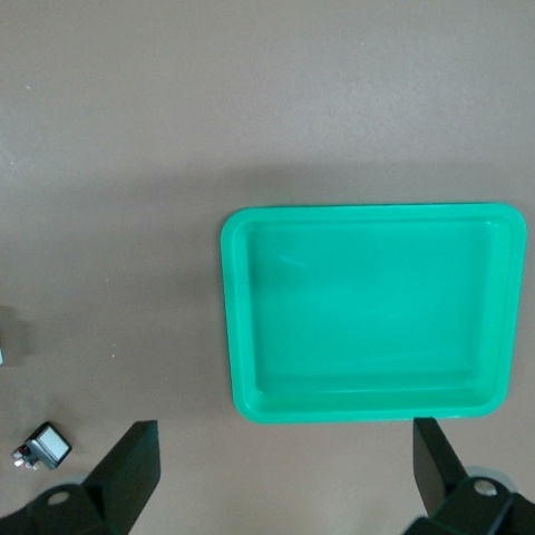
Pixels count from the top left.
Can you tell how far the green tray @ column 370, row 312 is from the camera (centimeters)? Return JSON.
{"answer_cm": 51.6}
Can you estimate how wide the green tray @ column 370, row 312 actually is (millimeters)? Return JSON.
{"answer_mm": 332}
